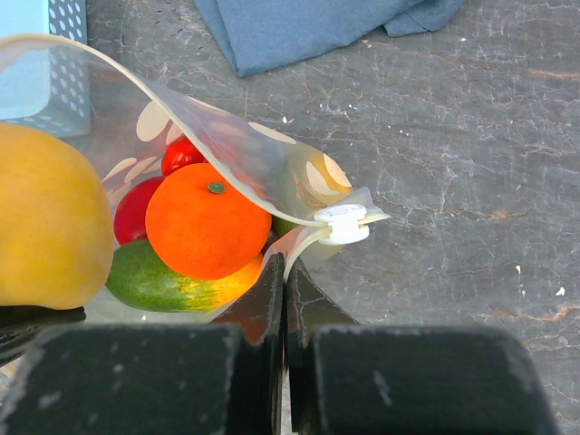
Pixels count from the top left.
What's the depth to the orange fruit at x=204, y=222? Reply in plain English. The camera is separated from the orange fruit at x=204, y=222 by 201 millimeters.
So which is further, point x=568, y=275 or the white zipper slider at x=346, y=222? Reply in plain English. Looking at point x=568, y=275 and the white zipper slider at x=346, y=222, the one further back is point x=568, y=275.
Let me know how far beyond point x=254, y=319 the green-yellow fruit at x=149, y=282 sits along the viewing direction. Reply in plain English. Subtracting the depth of point x=254, y=319 from that of the green-yellow fruit at x=149, y=282 gives 154 millimeters.
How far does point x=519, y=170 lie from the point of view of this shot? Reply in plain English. Relative to the camera, point x=519, y=170 sits at a depth of 371 millimeters.
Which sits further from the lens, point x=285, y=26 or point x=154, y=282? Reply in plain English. Comparing point x=154, y=282 with point x=285, y=26, the object at greater depth is point x=285, y=26.
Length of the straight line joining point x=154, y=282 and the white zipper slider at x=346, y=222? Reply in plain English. The actual distance between point x=154, y=282 and the white zipper slider at x=346, y=222 is close to 175 millimeters.
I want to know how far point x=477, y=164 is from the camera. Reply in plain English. Relative to the camera, point x=477, y=164 sits at a depth of 371 millimeters.
